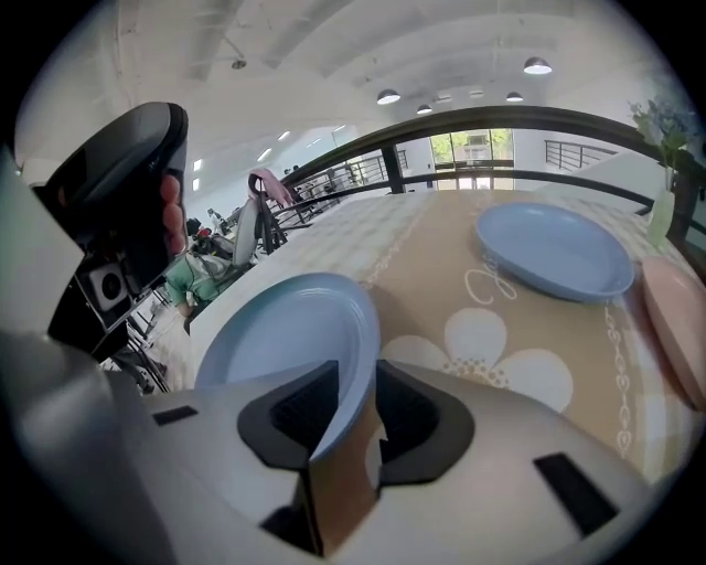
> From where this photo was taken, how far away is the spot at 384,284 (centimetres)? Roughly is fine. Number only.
24
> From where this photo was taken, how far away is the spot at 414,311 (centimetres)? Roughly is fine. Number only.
18
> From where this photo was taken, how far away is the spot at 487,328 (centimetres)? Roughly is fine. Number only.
14
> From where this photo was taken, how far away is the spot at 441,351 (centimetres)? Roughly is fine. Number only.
14
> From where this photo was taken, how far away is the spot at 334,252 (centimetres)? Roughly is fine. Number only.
37
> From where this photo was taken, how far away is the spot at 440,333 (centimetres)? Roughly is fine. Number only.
15
